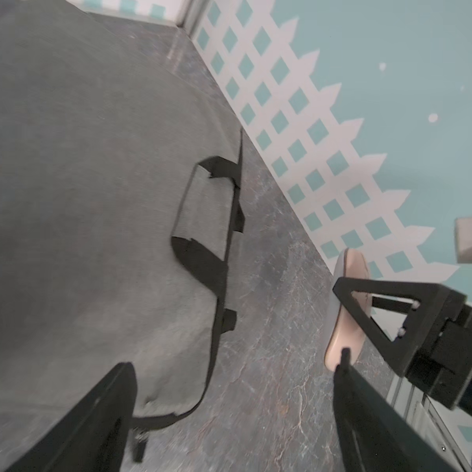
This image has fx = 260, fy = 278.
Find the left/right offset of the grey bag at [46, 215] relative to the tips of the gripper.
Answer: Left: 6.1in.
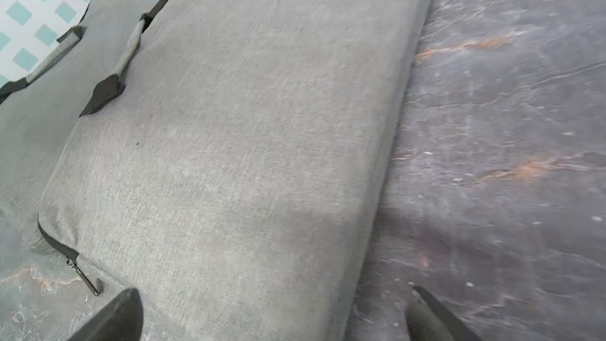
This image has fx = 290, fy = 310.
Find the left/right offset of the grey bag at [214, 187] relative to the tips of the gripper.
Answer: Left: 1.8in.
